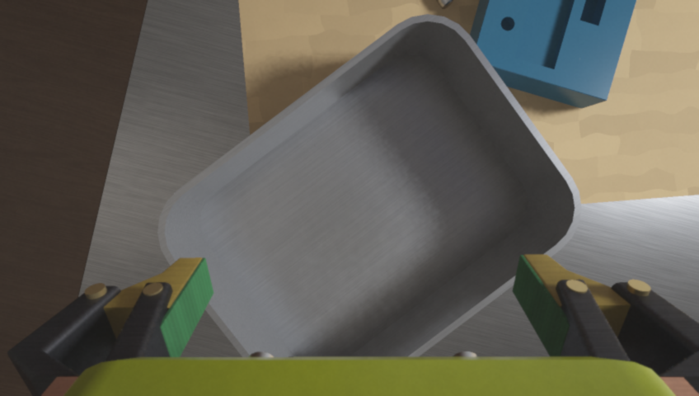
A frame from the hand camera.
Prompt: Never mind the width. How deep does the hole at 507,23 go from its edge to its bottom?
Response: ~7 mm.

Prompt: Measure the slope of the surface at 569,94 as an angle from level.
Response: ~89 degrees.

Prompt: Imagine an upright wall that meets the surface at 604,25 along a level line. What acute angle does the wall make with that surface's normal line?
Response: ~1 degree.

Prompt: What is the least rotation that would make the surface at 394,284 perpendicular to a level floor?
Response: ~90 degrees.

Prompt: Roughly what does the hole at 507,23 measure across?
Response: ~12 mm.

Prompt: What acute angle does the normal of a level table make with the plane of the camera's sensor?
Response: ~88 degrees.

